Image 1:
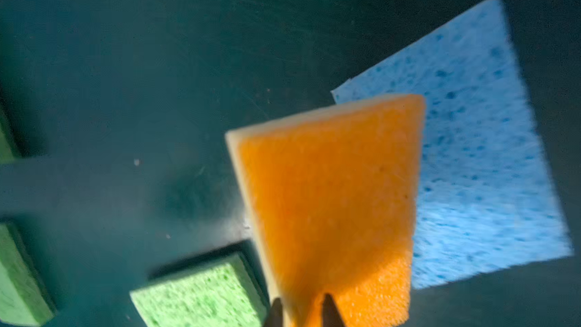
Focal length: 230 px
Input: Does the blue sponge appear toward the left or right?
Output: Right.
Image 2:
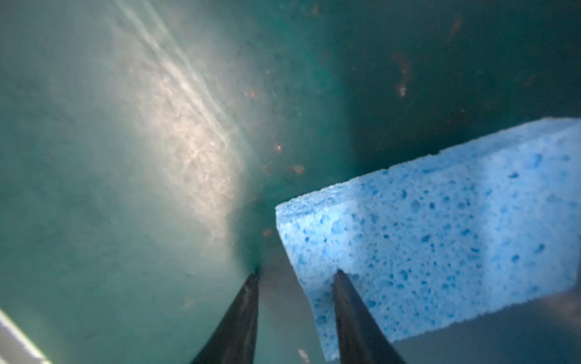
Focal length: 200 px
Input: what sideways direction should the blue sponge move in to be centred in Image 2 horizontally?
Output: Left.
